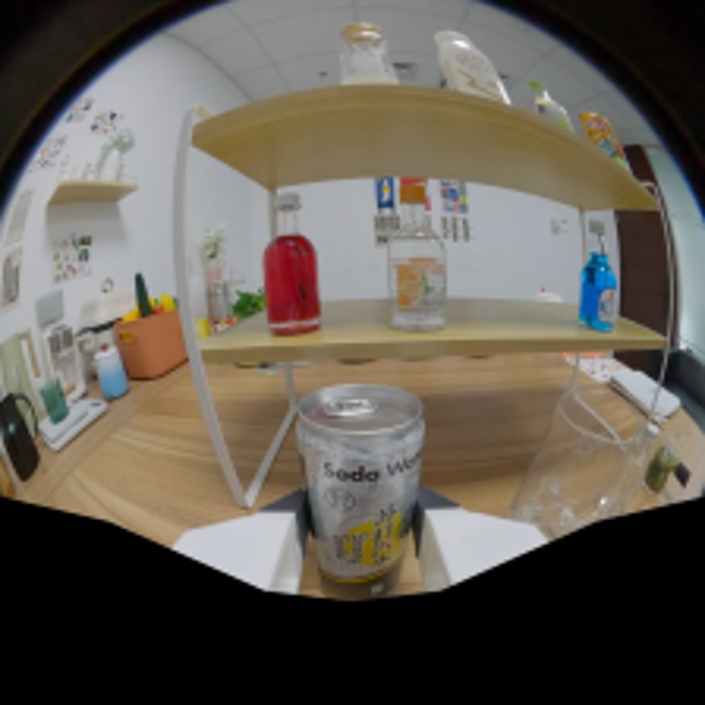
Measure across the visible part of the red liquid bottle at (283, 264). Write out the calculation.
True size ~ 3.4 cm
Edges: (265, 264), (316, 264)
Size in pixels = 316 - 265 = 51 px
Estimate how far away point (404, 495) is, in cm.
9.4
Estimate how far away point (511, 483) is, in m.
0.22
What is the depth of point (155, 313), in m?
0.52
